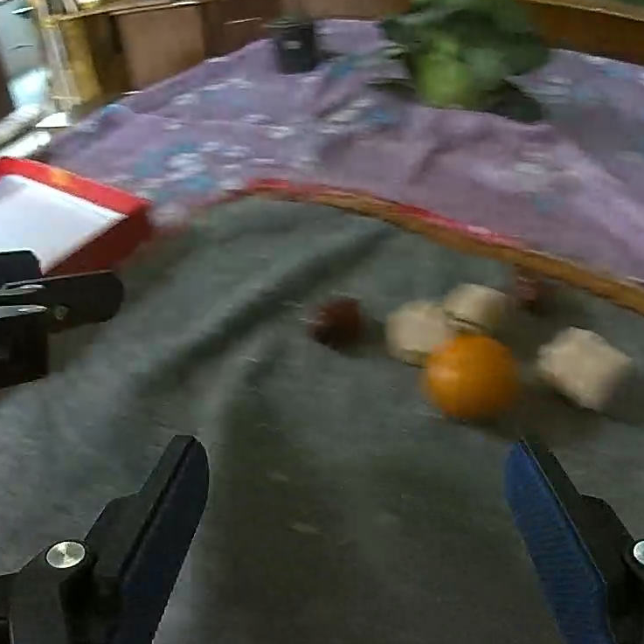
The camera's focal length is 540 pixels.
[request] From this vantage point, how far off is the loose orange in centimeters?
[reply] Roughly 19.7 centimetres
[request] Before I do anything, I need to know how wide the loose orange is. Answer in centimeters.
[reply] Roughly 3.8 centimetres
